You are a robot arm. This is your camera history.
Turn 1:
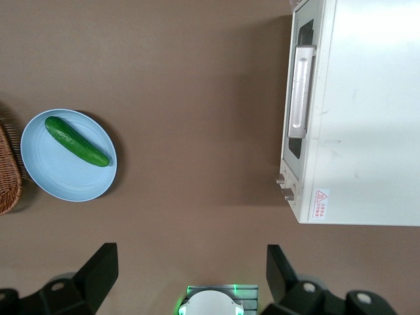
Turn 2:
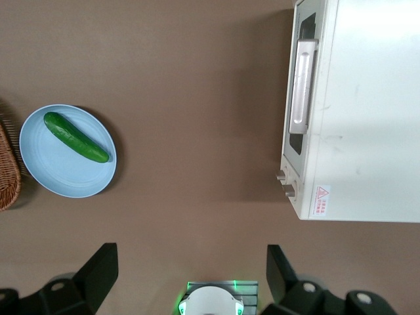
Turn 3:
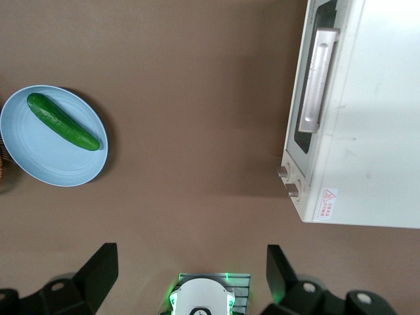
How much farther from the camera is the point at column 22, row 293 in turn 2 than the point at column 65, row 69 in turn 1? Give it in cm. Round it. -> 20 centimetres
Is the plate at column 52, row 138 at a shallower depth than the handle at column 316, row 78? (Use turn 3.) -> No
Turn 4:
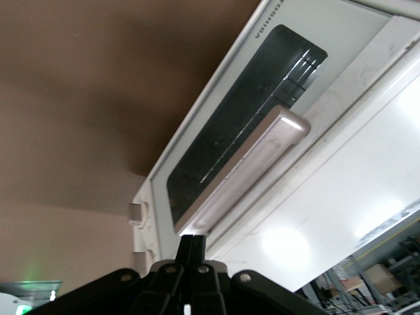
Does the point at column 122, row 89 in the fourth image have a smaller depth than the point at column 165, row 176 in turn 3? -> Yes
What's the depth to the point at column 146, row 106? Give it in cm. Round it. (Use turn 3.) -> 53 centimetres
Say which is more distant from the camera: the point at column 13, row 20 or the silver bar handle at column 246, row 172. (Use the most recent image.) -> The point at column 13, row 20
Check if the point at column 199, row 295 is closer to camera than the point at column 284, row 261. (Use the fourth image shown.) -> Yes
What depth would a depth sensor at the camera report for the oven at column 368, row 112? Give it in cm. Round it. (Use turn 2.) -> 35 centimetres
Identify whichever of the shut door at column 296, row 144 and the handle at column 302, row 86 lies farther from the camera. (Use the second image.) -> The shut door
